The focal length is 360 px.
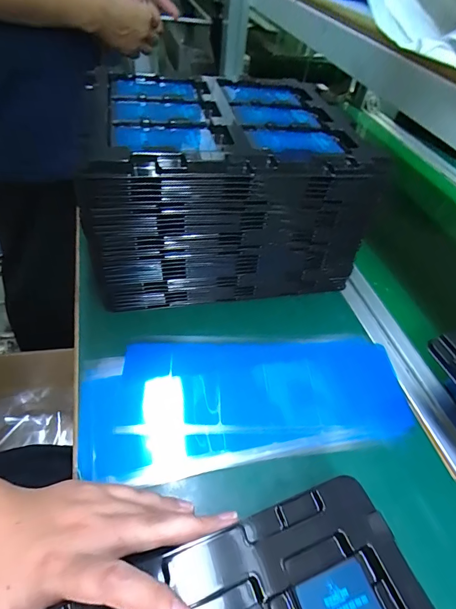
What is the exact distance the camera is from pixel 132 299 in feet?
1.227

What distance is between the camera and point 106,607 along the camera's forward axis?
0.609 ft

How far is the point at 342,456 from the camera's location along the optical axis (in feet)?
0.983

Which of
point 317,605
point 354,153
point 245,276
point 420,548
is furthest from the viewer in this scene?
point 245,276

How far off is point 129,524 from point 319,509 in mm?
118

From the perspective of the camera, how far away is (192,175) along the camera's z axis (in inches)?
11.52

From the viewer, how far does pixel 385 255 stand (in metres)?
0.414

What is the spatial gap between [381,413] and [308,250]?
173 millimetres

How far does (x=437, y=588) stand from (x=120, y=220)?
367 millimetres

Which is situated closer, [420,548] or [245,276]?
[420,548]

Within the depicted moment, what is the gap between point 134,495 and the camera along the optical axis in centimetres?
25.2

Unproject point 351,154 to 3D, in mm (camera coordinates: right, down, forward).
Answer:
(113, -136, 331)

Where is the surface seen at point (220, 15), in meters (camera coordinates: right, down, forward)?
(-0.017, -0.690, 0.870)

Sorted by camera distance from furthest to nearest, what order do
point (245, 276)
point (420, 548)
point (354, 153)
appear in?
point (245, 276), point (354, 153), point (420, 548)

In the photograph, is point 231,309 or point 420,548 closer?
point 420,548

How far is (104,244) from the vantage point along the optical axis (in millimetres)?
320

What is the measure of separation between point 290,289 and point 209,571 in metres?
0.287

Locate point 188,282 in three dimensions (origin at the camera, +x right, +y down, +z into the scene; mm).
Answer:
(-41, -23, 377)

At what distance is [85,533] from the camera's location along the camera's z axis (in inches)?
8.50

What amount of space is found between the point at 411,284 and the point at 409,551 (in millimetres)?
277

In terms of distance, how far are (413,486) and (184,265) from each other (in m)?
0.276

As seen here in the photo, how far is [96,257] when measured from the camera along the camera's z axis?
13.03 inches
